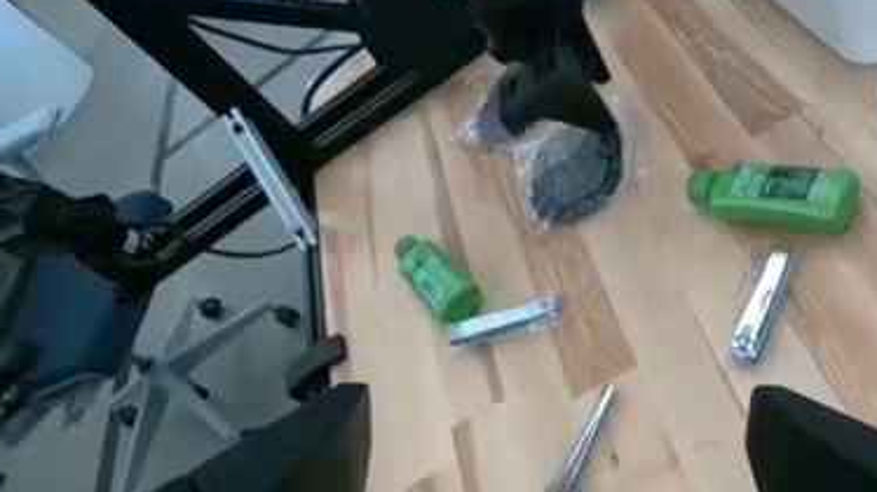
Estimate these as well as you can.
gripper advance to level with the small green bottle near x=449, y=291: 41.6 centimeters
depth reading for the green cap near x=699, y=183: 48.3 centimeters
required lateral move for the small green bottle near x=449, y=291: left
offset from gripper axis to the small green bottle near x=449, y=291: 3.8 centimeters to the left, 14.1 centimeters down
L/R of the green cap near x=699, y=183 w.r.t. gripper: right
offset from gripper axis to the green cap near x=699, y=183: 12.5 centimeters to the right, 5.3 centimeters down
